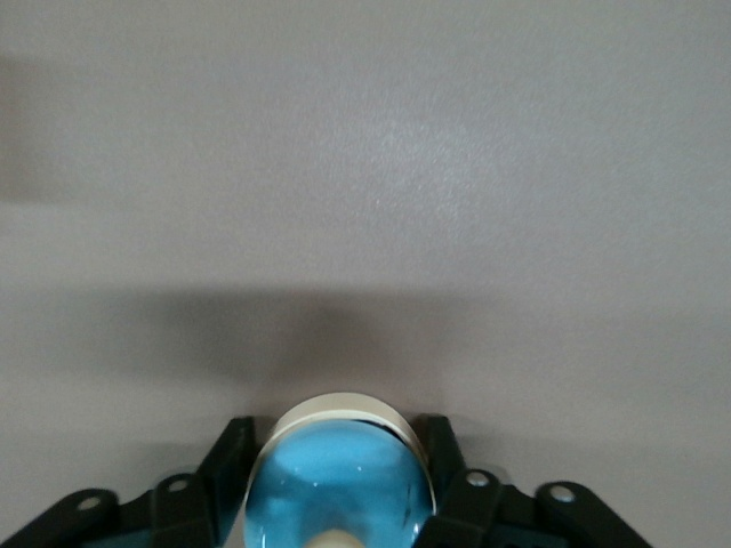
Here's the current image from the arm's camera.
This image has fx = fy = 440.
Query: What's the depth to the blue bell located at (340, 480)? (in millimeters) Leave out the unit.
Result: 121
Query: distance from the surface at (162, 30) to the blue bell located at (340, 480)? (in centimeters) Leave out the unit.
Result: 15.0
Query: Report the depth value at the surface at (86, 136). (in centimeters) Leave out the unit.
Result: 14.4
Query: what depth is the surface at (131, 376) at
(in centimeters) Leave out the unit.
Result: 15.0
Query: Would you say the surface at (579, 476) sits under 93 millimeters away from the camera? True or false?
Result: False
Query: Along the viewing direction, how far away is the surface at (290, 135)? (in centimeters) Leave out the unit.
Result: 14.4
